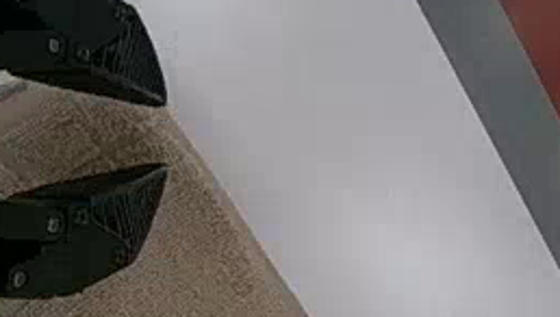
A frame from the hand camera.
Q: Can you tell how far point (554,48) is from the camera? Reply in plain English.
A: The camera is separated from point (554,48) by 199.2 centimetres.
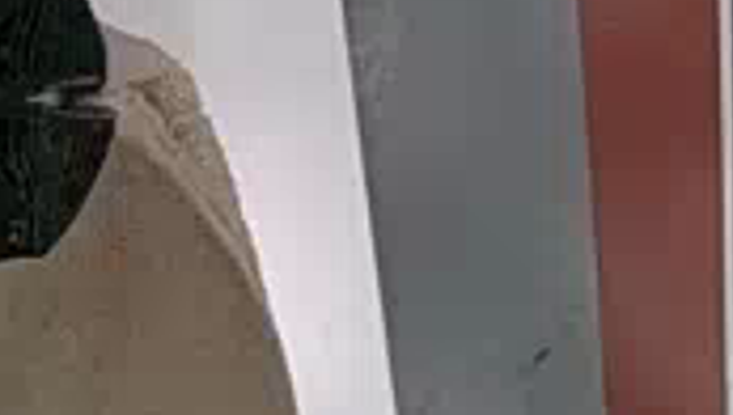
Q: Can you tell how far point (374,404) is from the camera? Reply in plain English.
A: The camera is separated from point (374,404) by 63.7 centimetres.
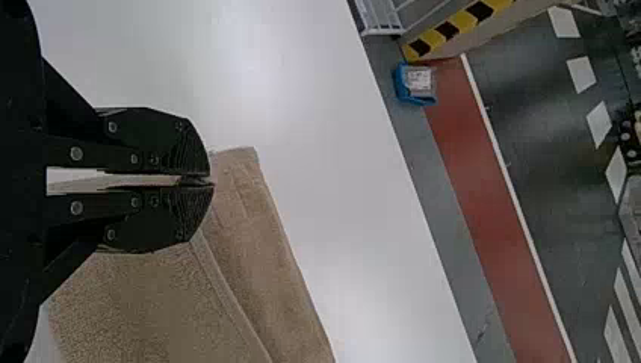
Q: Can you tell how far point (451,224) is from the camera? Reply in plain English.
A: The camera is separated from point (451,224) by 201.8 centimetres.
